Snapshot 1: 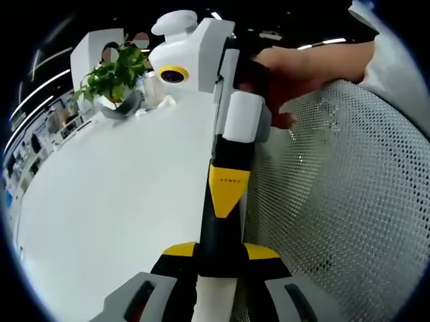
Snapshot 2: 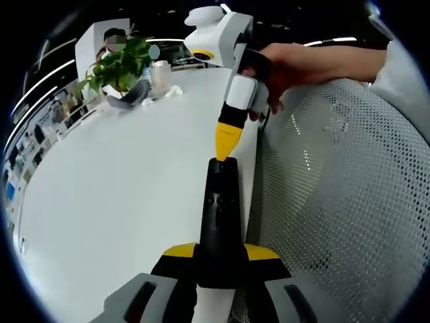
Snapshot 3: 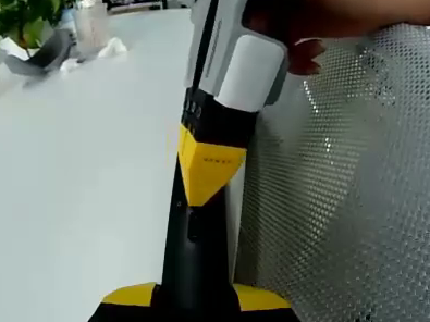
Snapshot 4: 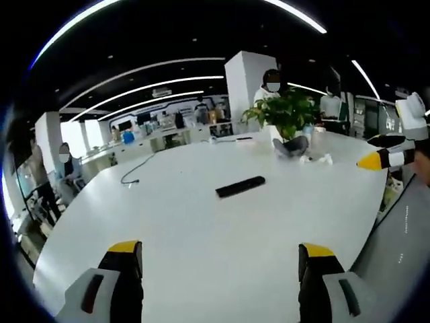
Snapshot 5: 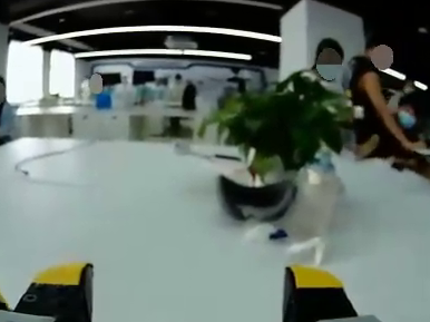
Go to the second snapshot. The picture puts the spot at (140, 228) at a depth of 130 millimeters.
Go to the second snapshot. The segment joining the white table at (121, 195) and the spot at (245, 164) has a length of 181 millimeters.
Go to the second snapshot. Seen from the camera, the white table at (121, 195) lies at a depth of 159 millimeters.
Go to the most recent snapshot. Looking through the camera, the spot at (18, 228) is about 331 millimeters away.
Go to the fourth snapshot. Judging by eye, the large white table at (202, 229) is 274 millimeters from the camera.
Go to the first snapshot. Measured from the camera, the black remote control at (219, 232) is 98 millimeters away.
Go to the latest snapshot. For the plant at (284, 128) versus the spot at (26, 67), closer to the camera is the plant at (284, 128).
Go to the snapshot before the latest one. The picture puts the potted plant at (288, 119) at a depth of 567 millimeters.
